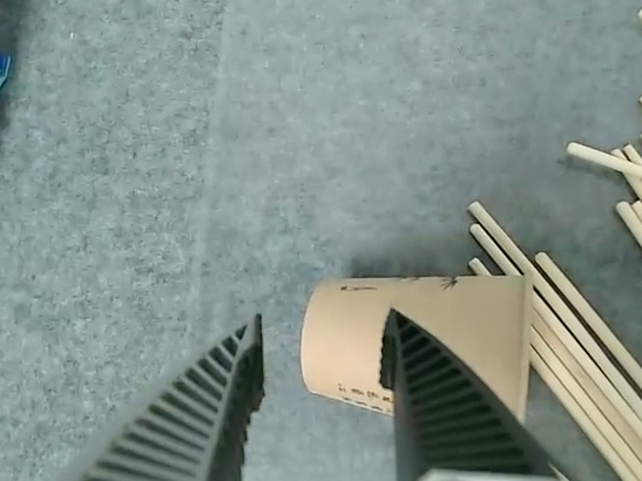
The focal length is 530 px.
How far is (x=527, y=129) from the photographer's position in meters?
0.276

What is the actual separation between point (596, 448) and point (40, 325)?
295 millimetres

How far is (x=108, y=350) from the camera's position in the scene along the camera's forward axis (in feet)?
0.956

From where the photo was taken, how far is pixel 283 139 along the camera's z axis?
29.7cm

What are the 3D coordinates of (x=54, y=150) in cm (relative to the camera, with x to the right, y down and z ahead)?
(-16.3, -5.5, 32.1)

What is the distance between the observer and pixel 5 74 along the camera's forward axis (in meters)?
0.333

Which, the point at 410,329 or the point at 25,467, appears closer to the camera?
the point at 410,329

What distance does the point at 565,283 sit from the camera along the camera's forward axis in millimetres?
257

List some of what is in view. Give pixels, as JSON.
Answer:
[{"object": "cup", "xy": [446, 333]}]

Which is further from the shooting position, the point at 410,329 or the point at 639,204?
the point at 639,204

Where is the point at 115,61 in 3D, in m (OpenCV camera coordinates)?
(-0.126, -0.110, 0.325)

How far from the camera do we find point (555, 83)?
0.912 ft

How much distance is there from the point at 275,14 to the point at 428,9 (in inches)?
3.45

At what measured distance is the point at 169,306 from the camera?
290 mm

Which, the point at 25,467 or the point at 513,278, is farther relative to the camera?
the point at 25,467

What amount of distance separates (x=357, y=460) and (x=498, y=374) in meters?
0.106

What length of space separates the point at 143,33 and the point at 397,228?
0.647ft

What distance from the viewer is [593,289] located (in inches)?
10.14
